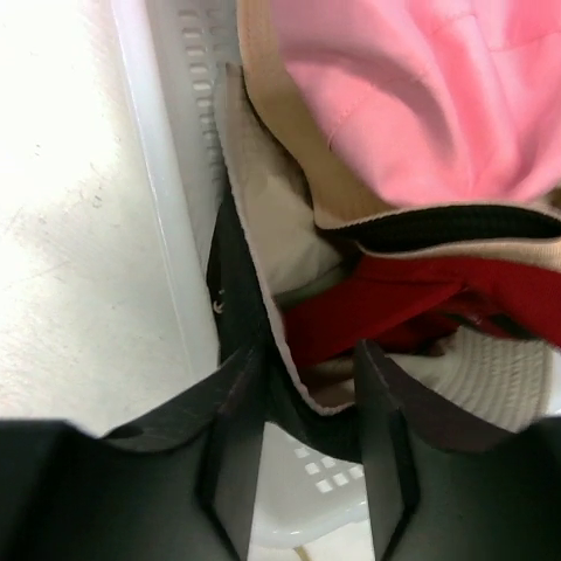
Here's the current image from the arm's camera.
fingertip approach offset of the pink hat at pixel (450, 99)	0.082 m
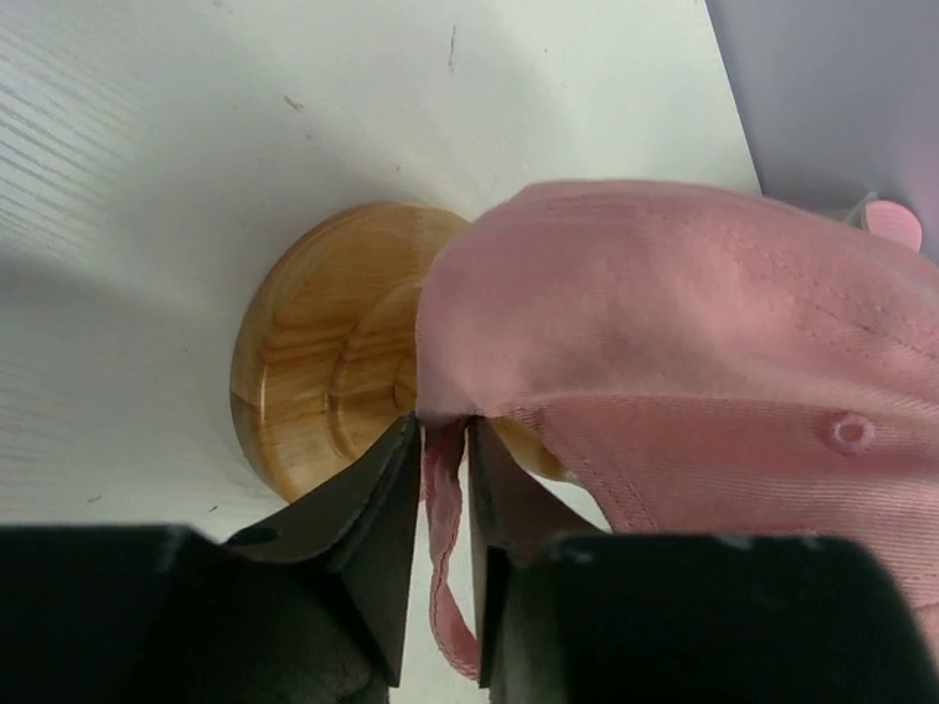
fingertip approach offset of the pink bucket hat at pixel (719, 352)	0.018 m
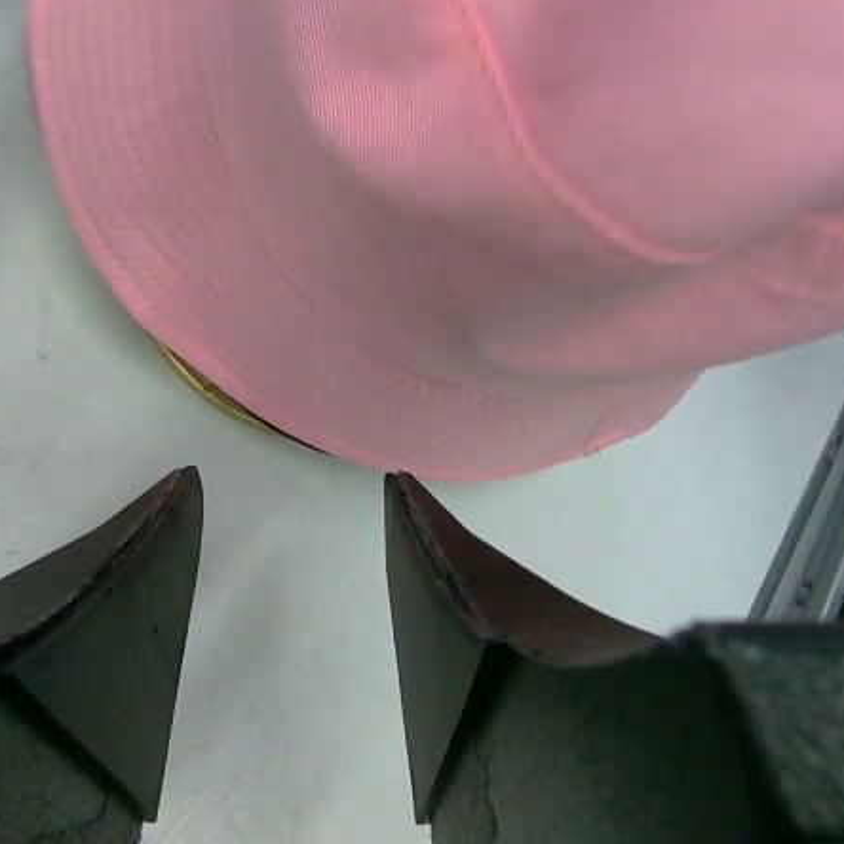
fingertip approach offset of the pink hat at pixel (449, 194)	0.020 m
